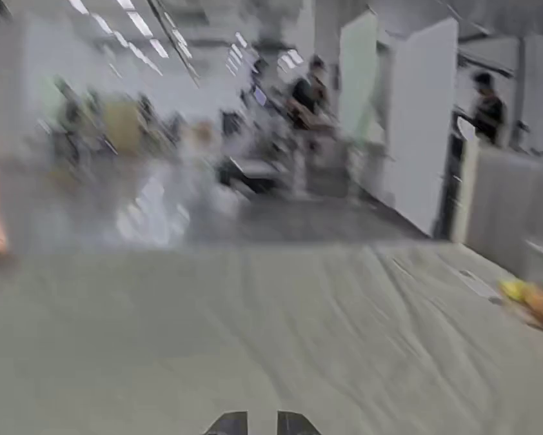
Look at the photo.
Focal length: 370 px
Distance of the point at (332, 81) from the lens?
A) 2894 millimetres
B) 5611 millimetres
B
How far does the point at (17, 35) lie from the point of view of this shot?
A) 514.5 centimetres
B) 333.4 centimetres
A
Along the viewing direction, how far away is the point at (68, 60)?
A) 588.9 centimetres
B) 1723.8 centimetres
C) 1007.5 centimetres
A
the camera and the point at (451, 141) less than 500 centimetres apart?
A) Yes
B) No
A
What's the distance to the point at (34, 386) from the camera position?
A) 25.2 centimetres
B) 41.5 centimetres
B
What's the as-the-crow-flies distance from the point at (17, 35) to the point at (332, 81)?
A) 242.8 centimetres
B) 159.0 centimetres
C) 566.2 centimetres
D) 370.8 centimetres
C
